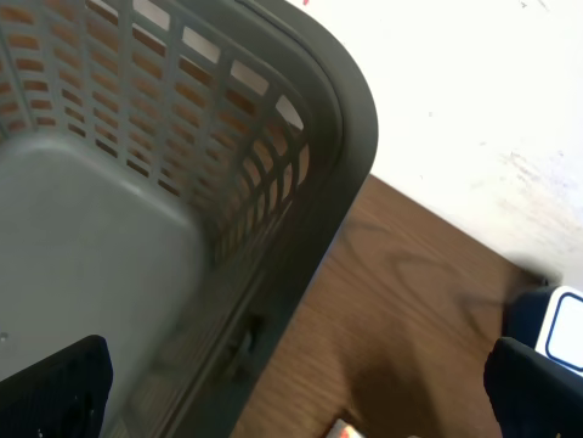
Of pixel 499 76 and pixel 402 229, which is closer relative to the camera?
pixel 499 76

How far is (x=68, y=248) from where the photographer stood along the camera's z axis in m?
0.375

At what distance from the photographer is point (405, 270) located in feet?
1.734

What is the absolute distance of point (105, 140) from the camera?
384 millimetres

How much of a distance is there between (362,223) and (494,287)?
227 millimetres

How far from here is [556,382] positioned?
0.228ft

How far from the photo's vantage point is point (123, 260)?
389 millimetres

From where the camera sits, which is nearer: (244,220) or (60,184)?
(244,220)

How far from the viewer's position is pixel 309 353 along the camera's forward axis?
0.442 meters

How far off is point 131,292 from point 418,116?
0.368 metres

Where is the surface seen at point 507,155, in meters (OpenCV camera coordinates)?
(0.250, -0.074, 0.452)

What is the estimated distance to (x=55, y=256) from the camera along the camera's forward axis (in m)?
0.369

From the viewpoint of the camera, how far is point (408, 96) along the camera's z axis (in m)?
0.446

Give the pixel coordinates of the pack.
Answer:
(341,430)

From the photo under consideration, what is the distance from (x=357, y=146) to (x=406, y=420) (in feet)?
1.267

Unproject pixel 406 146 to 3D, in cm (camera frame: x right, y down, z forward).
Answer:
(14.8, -9.3, 50.7)

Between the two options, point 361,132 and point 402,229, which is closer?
point 361,132

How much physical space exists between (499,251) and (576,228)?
11.8 centimetres
